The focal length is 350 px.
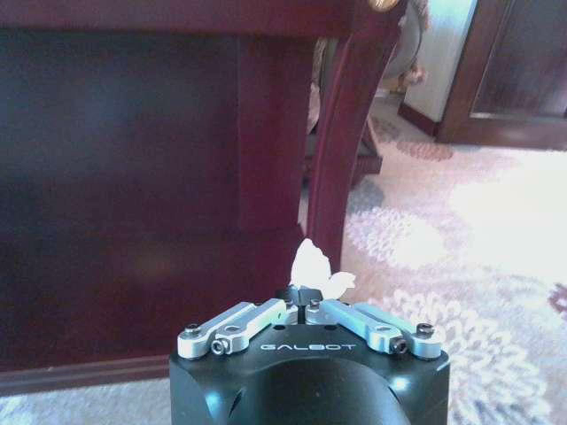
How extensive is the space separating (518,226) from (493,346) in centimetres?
66.7

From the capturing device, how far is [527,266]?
3.625ft

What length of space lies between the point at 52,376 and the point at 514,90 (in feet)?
7.569

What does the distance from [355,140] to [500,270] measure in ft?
2.712

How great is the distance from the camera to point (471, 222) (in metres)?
1.316

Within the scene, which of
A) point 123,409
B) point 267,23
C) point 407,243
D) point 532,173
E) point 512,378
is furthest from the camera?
point 532,173

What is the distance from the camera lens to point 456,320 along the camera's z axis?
0.904 m

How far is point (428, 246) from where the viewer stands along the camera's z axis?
3.838 feet

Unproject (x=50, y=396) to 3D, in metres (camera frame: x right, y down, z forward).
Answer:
(-0.414, 0.329, 0.618)

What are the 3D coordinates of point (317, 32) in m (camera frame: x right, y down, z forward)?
(0.044, -0.218, 0.412)

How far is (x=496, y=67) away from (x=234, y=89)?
5.621 feet

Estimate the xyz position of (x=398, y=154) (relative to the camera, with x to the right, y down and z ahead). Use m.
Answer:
(0.623, -0.318, 1.831)

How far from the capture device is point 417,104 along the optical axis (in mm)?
2193

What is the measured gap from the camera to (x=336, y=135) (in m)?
0.554

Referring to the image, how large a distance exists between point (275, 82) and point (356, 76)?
0.963ft

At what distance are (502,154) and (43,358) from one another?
2191 millimetres

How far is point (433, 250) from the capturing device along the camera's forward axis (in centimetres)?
115.7

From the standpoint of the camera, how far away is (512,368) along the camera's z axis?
31.17 inches

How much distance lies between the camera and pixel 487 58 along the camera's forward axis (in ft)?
5.791

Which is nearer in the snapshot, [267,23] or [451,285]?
[267,23]

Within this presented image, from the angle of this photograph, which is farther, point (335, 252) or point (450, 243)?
point (450, 243)

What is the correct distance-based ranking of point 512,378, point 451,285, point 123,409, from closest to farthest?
point 123,409 → point 512,378 → point 451,285

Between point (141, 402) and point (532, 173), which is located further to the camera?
point (532, 173)
